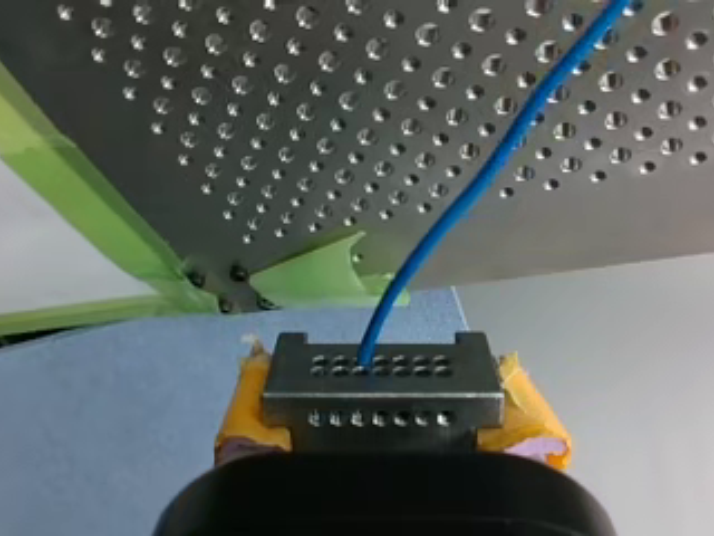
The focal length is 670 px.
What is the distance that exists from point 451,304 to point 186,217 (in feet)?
0.58

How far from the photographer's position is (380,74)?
271mm

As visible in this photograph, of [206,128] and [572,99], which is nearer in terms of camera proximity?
[572,99]

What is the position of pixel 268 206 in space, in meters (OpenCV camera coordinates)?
(-0.045, -0.032, 0.347)

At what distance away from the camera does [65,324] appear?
19.34 inches

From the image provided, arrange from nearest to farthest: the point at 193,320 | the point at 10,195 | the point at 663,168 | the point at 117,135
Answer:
the point at 663,168 < the point at 117,135 < the point at 10,195 < the point at 193,320

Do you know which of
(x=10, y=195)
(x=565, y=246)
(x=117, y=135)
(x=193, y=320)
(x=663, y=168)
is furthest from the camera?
(x=193, y=320)

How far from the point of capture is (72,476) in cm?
57.5

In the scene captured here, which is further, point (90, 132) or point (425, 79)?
point (90, 132)

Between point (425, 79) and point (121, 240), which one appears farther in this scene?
point (121, 240)

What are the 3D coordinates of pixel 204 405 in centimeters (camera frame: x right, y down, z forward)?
(-12.0, 10.8, 52.7)

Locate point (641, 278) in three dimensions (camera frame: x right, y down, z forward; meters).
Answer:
(0.209, 0.007, 0.491)

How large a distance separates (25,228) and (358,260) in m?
0.19

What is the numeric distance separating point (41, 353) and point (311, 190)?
0.29m

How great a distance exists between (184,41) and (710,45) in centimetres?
19.7

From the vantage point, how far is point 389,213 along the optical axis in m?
0.34

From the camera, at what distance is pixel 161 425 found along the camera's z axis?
0.55 meters

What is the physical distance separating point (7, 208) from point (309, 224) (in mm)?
168

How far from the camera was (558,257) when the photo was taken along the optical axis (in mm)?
348

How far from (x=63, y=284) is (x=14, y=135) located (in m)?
0.14

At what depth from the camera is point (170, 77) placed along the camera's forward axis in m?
0.29

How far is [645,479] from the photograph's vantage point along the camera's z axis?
0.68 meters

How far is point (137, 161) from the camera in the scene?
331mm
